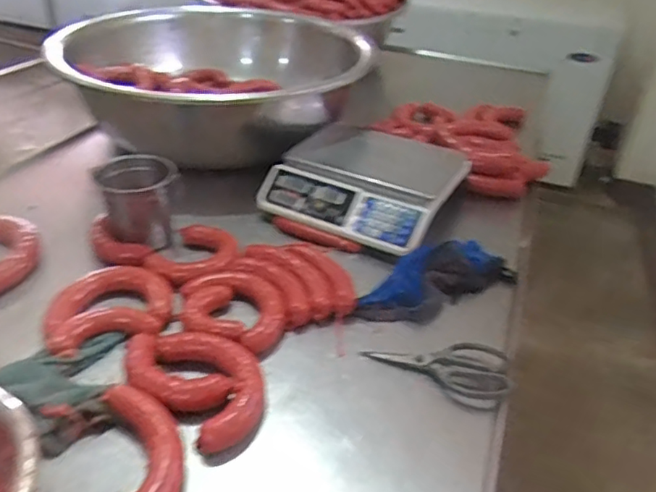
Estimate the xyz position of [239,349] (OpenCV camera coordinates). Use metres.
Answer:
(-0.122, 0.143, 0.772)

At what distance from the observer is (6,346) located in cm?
81.7

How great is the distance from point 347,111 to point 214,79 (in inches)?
16.63

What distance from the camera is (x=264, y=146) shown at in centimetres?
121.2

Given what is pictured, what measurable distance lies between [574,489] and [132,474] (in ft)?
4.586

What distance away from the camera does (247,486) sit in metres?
0.730

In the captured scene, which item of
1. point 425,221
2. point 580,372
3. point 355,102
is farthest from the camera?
point 580,372

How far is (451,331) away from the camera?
896 mm

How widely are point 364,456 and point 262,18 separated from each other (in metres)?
1.116

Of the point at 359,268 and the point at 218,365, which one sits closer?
the point at 218,365

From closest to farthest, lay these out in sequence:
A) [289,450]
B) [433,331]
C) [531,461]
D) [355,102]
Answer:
[289,450], [433,331], [355,102], [531,461]

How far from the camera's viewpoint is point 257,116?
1.143 m

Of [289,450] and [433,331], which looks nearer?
[289,450]

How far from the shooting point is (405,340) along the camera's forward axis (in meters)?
0.854

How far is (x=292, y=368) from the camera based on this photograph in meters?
0.791

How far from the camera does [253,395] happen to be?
2.345 ft

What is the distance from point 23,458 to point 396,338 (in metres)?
0.505

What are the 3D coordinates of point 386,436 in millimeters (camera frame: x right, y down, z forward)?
(73, 240, 707)

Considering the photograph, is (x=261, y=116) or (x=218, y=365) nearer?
(x=218, y=365)

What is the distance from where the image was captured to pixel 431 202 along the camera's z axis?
3.262 feet

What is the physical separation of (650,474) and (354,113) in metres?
1.362

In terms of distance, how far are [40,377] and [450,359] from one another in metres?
0.544

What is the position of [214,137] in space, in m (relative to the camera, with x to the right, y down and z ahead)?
(-0.240, -0.229, 1.191)
